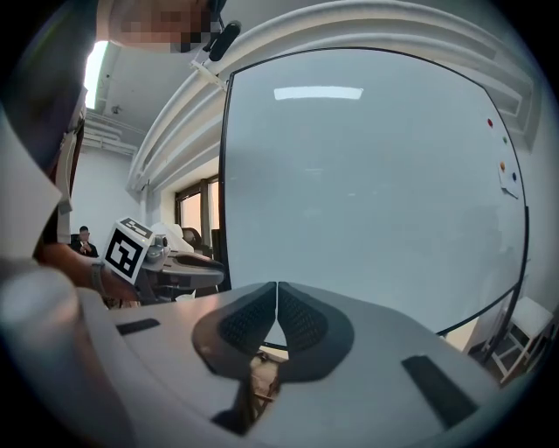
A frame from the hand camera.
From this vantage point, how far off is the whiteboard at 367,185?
22.5 centimeters
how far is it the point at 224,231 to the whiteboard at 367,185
33.2 centimeters
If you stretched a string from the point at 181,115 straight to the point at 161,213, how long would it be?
172.7 centimeters
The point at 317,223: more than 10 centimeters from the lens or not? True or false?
true
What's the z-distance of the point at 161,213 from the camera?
177.8 centimeters
